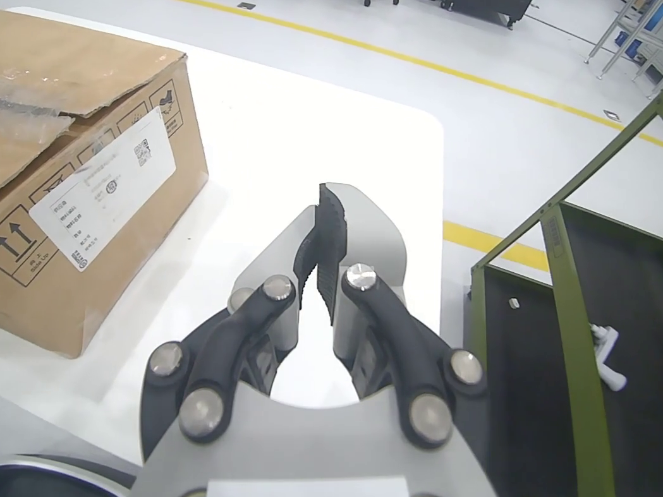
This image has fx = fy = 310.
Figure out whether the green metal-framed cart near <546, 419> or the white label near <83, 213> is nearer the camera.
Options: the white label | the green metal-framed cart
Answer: the white label
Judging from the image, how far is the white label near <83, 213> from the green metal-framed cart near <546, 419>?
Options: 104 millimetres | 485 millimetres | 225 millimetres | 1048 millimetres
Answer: 1048 millimetres
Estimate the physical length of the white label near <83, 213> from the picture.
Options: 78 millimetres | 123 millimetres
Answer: 123 millimetres
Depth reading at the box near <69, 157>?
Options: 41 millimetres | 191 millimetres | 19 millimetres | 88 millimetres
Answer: 191 millimetres
